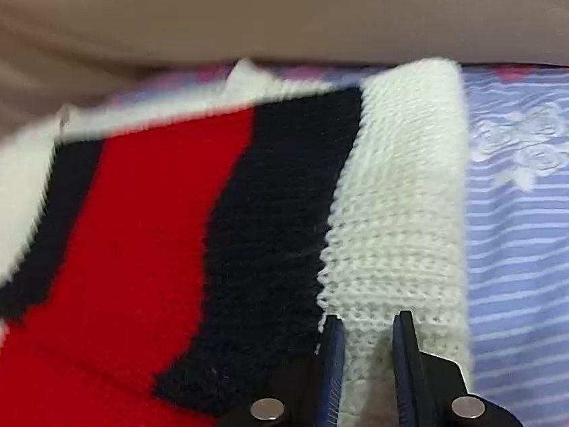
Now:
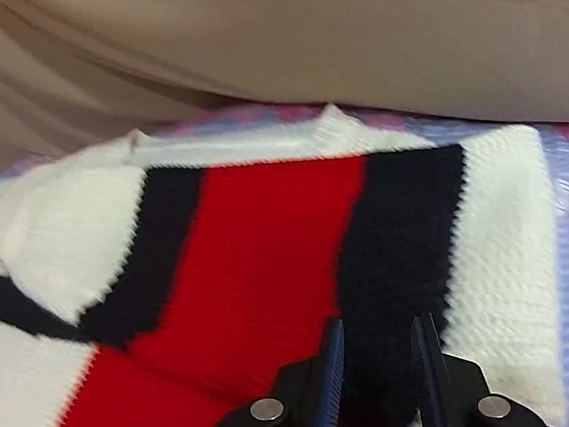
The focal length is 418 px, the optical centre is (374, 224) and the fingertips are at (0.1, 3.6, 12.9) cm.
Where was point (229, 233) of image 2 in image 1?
[116, 201]
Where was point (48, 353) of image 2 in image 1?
out of view
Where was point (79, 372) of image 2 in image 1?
out of view
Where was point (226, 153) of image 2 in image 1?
[130, 119]
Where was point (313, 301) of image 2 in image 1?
[188, 267]
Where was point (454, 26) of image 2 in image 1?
out of view
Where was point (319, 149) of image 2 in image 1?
[217, 105]
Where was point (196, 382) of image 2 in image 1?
[72, 358]
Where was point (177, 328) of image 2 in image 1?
[65, 301]
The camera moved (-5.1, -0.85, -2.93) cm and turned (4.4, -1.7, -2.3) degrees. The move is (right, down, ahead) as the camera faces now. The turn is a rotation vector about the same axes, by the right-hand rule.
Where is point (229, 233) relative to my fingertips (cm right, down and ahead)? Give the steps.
Match in image 1: (116, 201)
Lens distortion: too large to triangulate
Depth by eye ≈ 22.6 cm
Right of the camera ≈ -8.2 cm
Down from the camera ≈ 0.5 cm
Offset = (right, down, depth) - fingertips = (-8.2, 0.5, 22.6) - (0.1, 3.6, 12.9) = (-8.3, -3.1, 9.7) cm
Between the fingers? no
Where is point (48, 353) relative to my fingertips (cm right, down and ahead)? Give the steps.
Match in image 1: out of view, so can't triangulate
Depth by eye ≈ 20.0 cm
Right of the camera ≈ -21.3 cm
Down from the camera ≈ 8.4 cm
Offset = (right, down, depth) - fingertips = (-21.3, 8.4, 20.0) - (0.1, 3.6, 12.9) = (-21.4, 4.8, 7.1) cm
Between the fingers? no
